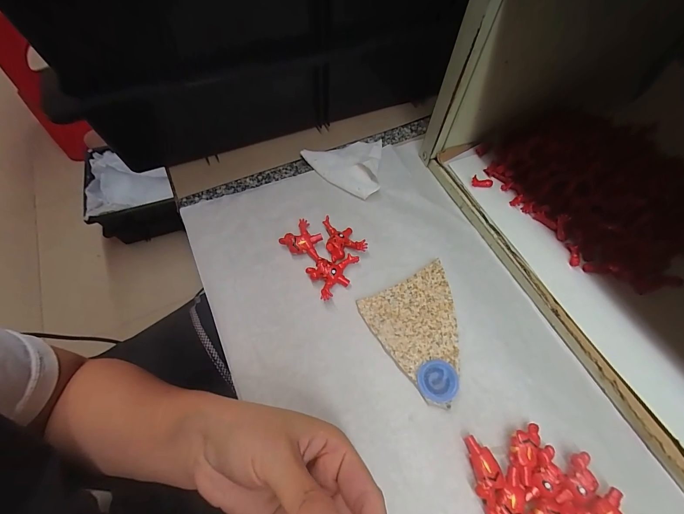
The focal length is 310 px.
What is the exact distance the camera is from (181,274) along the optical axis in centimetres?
136.1

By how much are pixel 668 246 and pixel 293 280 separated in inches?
12.94

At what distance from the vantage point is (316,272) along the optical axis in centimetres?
27.0

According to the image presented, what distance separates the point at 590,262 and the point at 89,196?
3.952 ft

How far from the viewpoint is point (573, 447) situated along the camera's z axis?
21.9 centimetres

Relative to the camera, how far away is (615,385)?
0.228m

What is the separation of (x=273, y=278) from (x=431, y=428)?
0.568ft

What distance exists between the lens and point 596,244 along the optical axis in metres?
0.268

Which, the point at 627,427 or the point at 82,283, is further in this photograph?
the point at 82,283

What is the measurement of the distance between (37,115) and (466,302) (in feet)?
5.232

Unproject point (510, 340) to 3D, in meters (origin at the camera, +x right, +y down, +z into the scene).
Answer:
(0.138, 0.069, 0.256)

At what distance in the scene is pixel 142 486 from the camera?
23.8 cm

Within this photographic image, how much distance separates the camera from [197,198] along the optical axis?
310 millimetres

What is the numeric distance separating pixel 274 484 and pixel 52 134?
160.6 centimetres

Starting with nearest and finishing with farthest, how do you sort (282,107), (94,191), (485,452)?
(485,452), (282,107), (94,191)

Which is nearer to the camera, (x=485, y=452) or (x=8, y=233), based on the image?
(x=485, y=452)

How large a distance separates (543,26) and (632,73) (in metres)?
0.163

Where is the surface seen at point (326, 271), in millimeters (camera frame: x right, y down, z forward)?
(-14, 12, 269)

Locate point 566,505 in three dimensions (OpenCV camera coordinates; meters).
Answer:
(0.145, 0.160, 0.201)

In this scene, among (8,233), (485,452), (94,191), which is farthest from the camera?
(8,233)

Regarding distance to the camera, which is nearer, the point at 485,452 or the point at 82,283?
the point at 485,452

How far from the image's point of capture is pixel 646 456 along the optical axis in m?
0.218

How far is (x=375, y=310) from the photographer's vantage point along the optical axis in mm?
260
